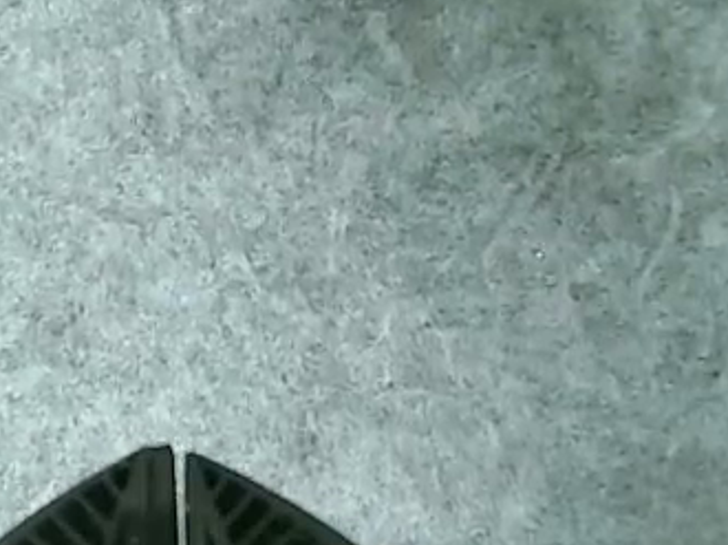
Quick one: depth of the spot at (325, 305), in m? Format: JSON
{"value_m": 0.231}
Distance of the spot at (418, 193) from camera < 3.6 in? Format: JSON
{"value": false}
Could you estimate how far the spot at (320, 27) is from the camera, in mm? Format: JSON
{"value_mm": 221}
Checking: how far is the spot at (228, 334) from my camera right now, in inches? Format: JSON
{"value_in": 9.1}
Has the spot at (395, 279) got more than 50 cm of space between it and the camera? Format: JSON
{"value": false}
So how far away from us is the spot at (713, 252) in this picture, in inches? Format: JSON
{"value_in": 9.2}
